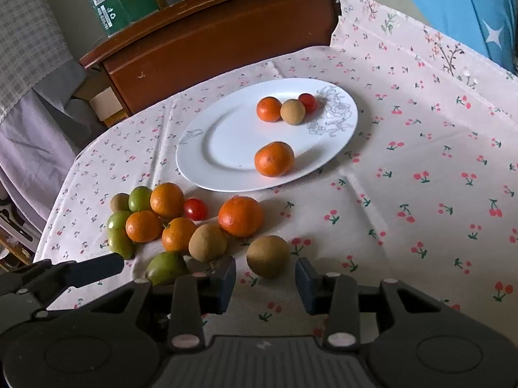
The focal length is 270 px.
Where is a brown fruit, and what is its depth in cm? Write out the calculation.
Location: (268, 256)
Edges: (256, 274), (279, 236)
Apparent span = √((279 - 256)² + (274 - 236)²) = 44 px
Real span ≈ 2.8 cm
Depth = focal length · real span / apparent span = 270 · 2.8 / 44 = 17.2 cm
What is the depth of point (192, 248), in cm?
18.6
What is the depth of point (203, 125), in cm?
31.8
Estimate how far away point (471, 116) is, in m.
0.192
